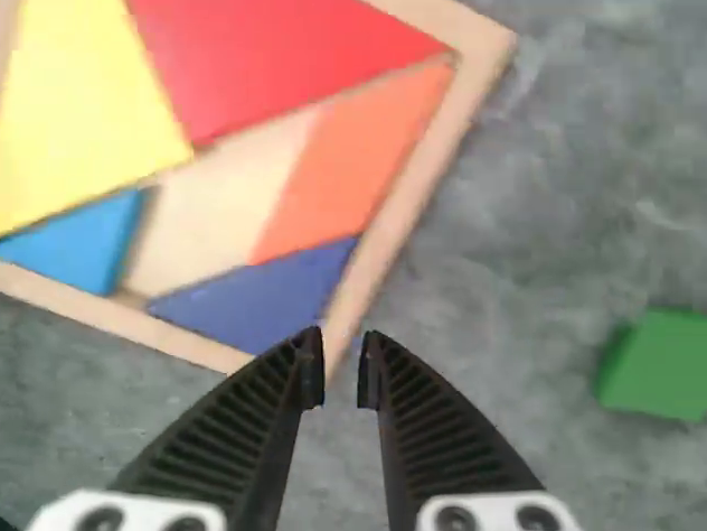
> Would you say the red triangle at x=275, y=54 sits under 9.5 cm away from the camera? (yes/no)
no
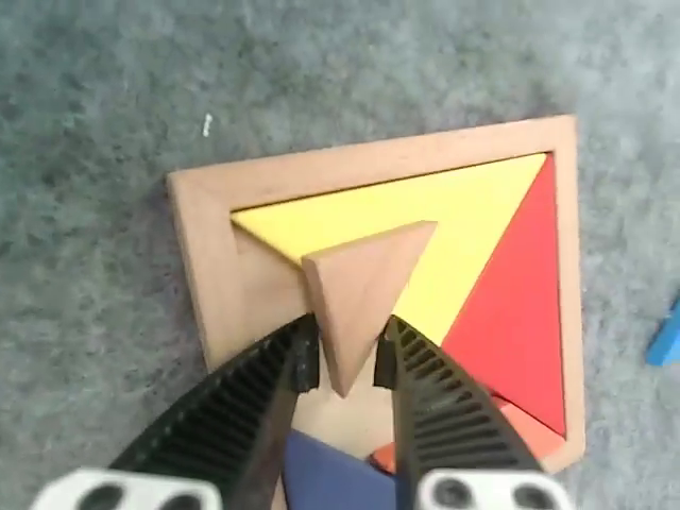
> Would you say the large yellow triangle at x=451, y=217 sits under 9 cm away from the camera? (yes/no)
no
